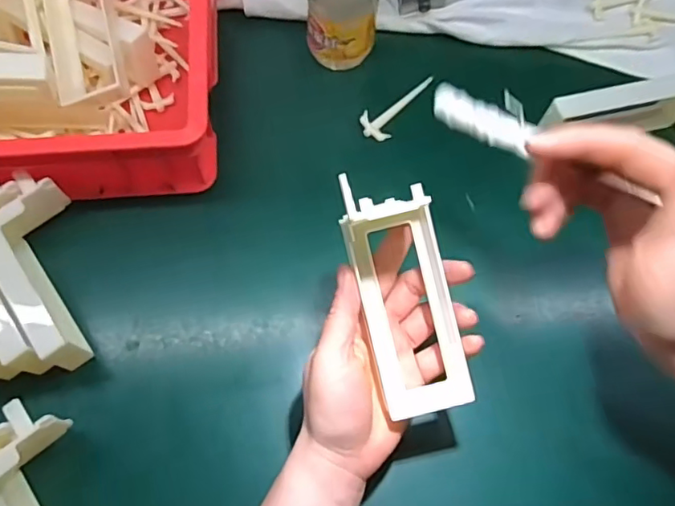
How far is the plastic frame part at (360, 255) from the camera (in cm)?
33.5
